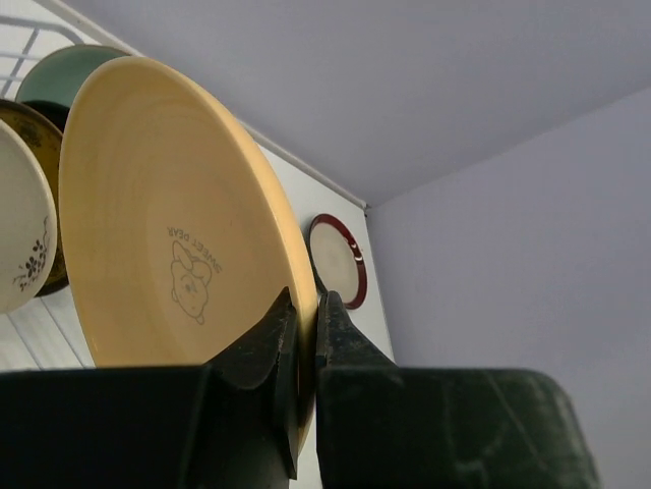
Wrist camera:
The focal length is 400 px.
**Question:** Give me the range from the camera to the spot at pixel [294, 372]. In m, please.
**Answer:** 0.076m

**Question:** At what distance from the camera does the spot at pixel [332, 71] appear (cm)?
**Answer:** 66.1cm

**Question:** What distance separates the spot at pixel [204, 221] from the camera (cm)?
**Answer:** 18.0cm

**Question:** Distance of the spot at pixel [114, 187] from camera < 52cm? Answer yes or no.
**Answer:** yes

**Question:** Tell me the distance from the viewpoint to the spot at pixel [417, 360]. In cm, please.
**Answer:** 92.8cm

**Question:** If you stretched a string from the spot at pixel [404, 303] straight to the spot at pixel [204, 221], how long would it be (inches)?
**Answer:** 33.5in

